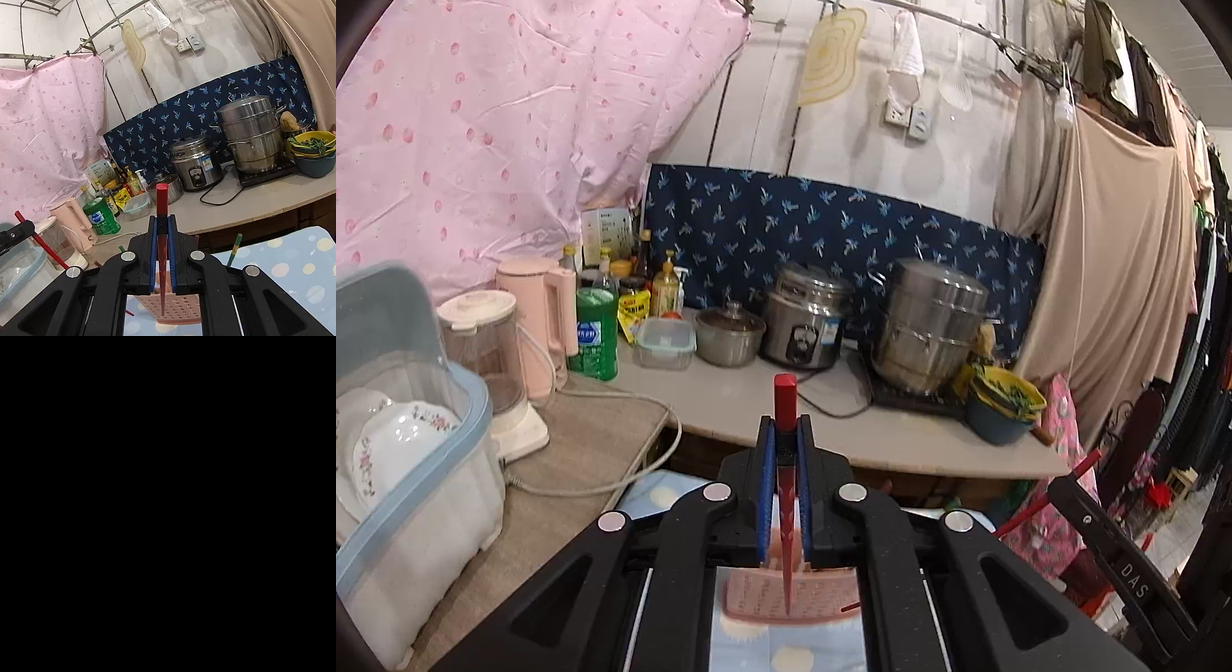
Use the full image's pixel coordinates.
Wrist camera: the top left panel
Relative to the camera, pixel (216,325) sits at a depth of 0.038 metres.
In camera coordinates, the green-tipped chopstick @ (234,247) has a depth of 0.263 metres.
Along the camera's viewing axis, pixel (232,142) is 0.733 metres out.
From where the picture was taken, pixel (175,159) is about 0.920 metres away.
